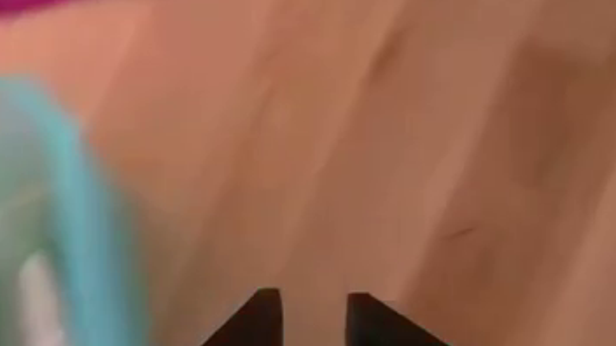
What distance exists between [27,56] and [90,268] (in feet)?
0.306

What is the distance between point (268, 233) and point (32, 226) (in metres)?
0.090

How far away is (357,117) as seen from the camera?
210mm

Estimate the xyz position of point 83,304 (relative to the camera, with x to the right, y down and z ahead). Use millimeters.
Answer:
(-81, 47, 195)

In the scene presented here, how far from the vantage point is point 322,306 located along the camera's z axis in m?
0.191

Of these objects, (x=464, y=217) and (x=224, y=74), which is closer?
(x=464, y=217)

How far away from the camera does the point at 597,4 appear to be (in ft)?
0.708

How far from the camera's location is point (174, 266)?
0.198 meters

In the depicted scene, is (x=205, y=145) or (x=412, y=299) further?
(x=205, y=145)

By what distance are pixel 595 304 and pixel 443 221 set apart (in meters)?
0.054

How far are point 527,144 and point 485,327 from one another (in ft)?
0.212

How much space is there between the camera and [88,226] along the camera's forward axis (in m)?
0.203

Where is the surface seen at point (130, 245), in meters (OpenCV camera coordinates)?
(-0.065, 0.026, 0.201)

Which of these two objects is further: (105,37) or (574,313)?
(105,37)

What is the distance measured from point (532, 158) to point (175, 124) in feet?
0.419

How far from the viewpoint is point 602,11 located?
215mm

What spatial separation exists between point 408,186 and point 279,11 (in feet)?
0.276

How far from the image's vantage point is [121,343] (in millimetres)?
190

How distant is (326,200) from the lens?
0.201 meters

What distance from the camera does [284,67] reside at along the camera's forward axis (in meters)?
0.217

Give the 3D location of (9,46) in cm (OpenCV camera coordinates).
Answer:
(-12.3, -5.2, 22.9)
